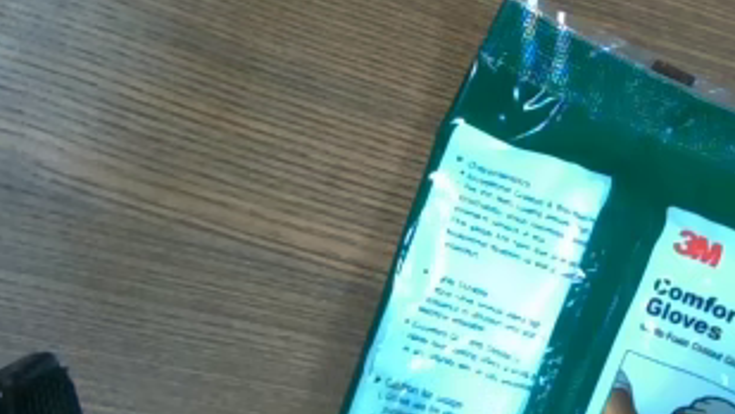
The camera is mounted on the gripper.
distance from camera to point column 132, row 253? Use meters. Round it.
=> About 0.24 meters from the camera.
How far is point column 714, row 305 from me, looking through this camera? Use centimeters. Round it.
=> 23 centimeters.
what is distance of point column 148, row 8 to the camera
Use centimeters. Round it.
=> About 23 centimeters.
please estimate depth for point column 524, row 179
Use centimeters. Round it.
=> 23 centimeters, roughly.
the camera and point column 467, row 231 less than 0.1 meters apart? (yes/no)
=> no
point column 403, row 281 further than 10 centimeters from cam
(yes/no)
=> yes
